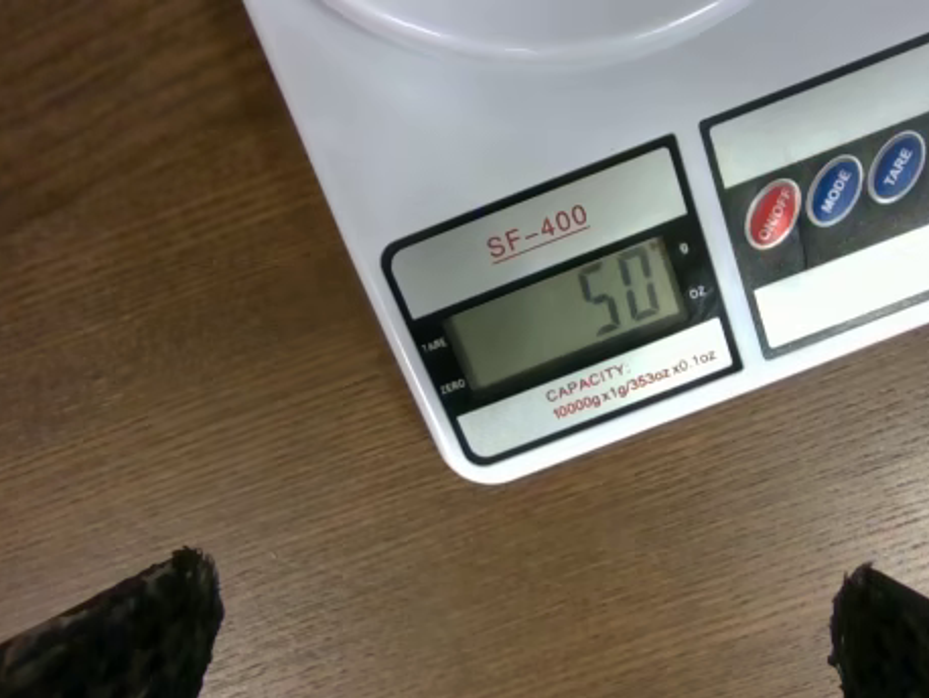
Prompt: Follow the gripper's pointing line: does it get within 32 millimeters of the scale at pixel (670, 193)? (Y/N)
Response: N

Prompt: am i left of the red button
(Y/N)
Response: Y

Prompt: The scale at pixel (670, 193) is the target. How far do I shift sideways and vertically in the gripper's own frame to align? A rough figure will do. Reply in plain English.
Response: The alignment correction needed for the scale at pixel (670, 193) in gripper coordinates is 30 millimeters right and 43 millimeters up.

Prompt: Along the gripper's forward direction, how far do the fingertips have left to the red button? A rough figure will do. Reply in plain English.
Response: Projected onto the approach axis, the distance from the fingertips to the red button comes to 77 millimeters.

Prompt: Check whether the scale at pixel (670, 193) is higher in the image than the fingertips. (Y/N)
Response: Y.

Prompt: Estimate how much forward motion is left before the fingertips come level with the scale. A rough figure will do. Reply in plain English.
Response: The along-axis distance from the fingertips to the scale works out to 76 millimeters.

